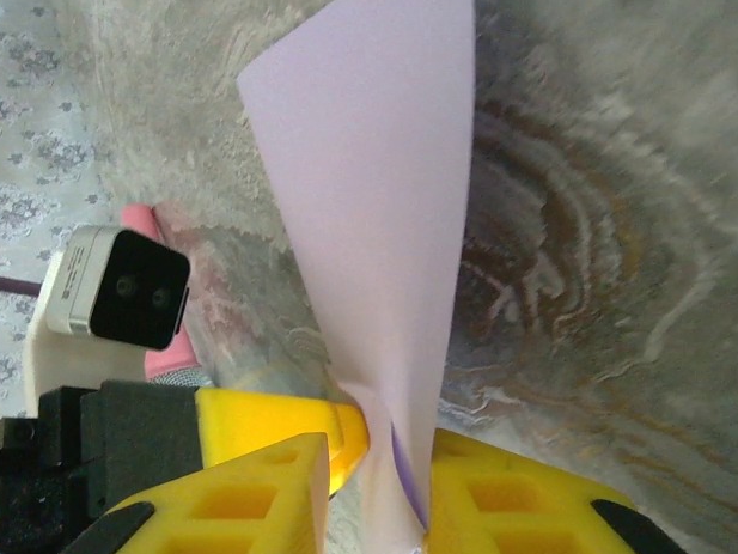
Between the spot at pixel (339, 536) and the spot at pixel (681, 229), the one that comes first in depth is the spot at pixel (681, 229).
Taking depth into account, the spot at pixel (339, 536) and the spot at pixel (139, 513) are 174 millimetres apart.
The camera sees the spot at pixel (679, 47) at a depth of 63 millimetres.
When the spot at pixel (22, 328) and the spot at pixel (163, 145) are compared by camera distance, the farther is the spot at pixel (22, 328).
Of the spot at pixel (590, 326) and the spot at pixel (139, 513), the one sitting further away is the spot at pixel (590, 326).
